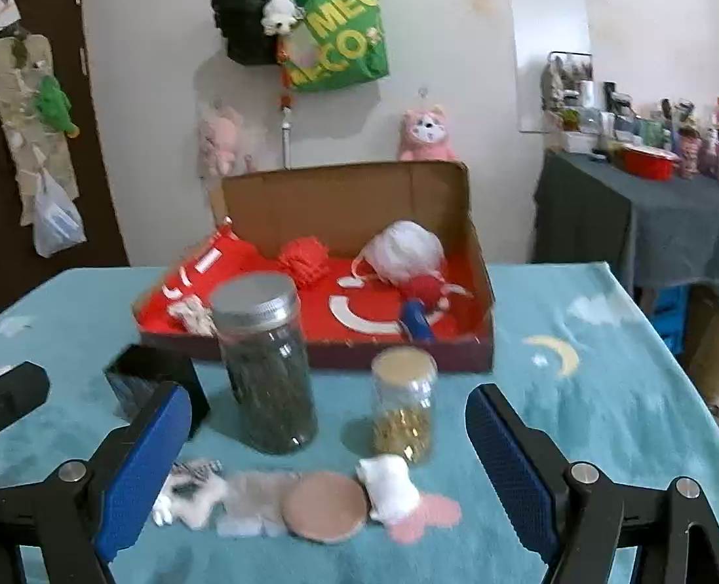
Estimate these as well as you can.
- How far away from the viewer does the spot at column 526, row 300 sit? (in mm) No need to be exact.
- 454 mm
- Would you say the spot at column 356, row 29 is behind the spot at column 193, row 53, depth-wise, from the camera's view? Write 1 for yes and 0 for no.
- 0
- How far back from the lens is the spot at column 210, row 221? (in mm) No need to be exact.
- 1589 mm
- Please tell me the depth of the spot at column 428, row 343 as seen from the camera. (in mm) No need to be exact.
- 326 mm
- how far is it the spot at column 193, row 53 to the spot at column 428, row 343
(in mm) No need to be exact.
- 1500 mm
